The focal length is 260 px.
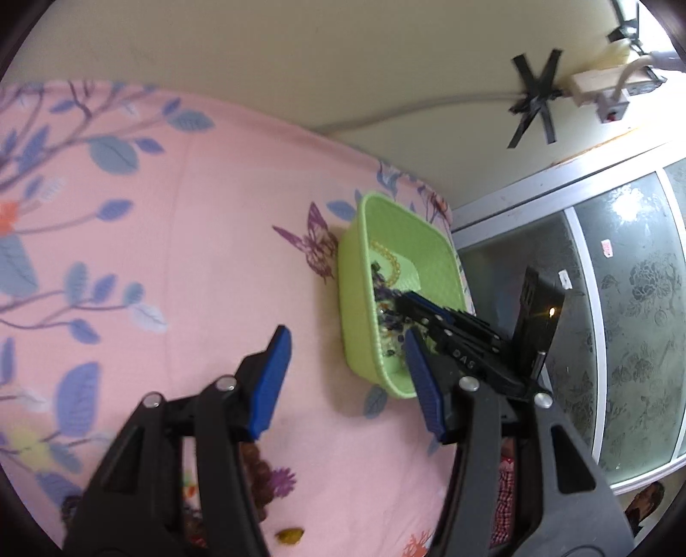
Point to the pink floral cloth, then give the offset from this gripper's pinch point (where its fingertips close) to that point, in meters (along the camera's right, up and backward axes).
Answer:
(214, 257), offset (-0.089, 0.045, -0.033)

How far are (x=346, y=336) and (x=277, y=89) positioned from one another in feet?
0.758

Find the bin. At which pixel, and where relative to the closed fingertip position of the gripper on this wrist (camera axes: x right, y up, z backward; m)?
[356, 300], offset (0.008, 0.014, -0.069)

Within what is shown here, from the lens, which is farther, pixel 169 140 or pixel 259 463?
pixel 169 140

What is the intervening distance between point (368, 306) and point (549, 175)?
20.14 inches

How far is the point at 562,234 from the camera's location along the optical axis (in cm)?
40.0

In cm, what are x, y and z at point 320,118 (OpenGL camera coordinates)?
(-2.7, 16.4, -24.8)

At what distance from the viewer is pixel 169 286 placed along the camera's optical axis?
0.136m

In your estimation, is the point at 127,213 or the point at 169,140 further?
the point at 169,140

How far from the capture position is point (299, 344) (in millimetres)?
190

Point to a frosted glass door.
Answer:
(622,300)

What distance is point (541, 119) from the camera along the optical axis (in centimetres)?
25.6

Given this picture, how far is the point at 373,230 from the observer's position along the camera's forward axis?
0.881 feet

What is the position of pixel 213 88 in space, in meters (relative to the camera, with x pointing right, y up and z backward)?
(-0.118, 0.164, -0.172)

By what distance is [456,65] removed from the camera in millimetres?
184

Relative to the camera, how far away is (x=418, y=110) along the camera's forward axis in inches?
9.88

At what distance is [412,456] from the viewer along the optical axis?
230 mm

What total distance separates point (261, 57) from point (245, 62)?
0.015m

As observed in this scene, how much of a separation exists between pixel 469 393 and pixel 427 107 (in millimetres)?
291

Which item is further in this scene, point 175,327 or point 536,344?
point 536,344
